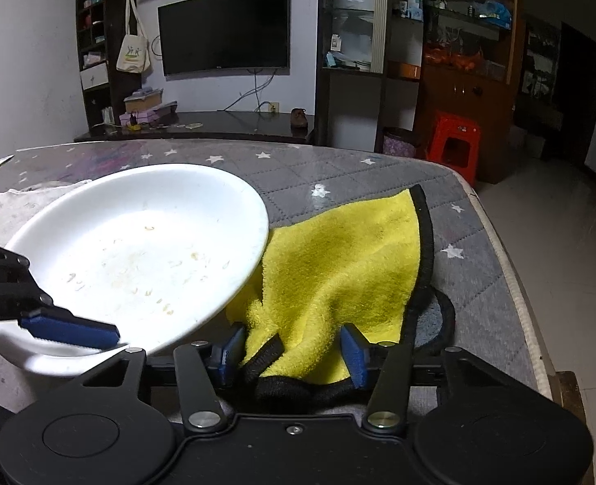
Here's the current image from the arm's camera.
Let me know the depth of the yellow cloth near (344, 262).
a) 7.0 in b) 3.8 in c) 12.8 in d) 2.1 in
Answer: a
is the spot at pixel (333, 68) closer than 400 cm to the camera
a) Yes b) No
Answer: a
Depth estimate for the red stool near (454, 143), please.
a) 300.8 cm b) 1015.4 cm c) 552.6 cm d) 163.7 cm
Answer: d
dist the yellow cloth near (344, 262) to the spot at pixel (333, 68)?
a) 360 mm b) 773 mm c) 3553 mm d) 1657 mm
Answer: d
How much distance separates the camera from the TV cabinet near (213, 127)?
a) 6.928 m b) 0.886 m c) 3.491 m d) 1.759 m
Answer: d
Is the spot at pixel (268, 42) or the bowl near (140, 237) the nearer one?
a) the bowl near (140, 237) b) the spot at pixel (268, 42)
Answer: a
